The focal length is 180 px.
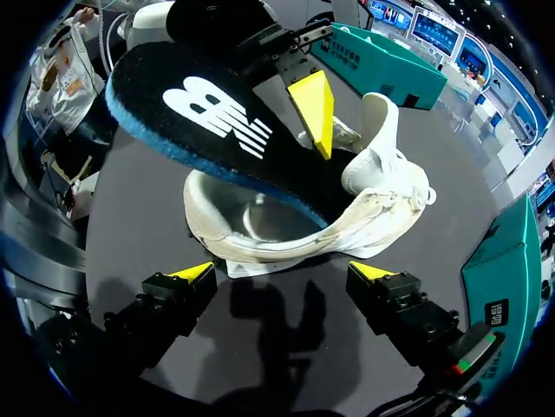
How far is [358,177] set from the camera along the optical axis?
101mm

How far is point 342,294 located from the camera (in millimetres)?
179

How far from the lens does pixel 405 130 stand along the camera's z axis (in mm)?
317

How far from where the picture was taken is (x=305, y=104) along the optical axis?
0.08 m

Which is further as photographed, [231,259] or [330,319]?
[330,319]

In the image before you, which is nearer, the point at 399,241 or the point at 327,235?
the point at 327,235

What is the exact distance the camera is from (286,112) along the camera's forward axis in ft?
1.02

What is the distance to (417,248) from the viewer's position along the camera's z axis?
0.662 feet

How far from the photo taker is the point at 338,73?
0.41 meters

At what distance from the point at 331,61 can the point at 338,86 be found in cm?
12.9

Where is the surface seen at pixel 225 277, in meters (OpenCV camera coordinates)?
(-0.060, 0.085, 0.185)

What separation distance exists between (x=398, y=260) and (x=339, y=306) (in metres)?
0.10

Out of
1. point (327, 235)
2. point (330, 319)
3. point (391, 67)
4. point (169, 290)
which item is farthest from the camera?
point (391, 67)

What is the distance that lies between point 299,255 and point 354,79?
451 mm

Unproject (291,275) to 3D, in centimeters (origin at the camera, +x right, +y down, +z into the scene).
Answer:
(1.4, 8.2, 18.9)

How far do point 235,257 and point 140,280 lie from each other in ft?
0.54

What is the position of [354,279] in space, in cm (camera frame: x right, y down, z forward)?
(4.6, 4.8, 9.8)

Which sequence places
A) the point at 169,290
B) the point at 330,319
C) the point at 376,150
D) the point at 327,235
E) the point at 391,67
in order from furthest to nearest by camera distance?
the point at 391,67
the point at 330,319
the point at 327,235
the point at 376,150
the point at 169,290

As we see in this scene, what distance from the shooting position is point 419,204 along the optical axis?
16.7 cm

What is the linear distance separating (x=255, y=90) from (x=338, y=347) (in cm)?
46.7

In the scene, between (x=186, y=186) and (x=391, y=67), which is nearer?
(x=186, y=186)

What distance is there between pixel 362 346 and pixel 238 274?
0.553 ft

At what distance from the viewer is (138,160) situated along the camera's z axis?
0.26m
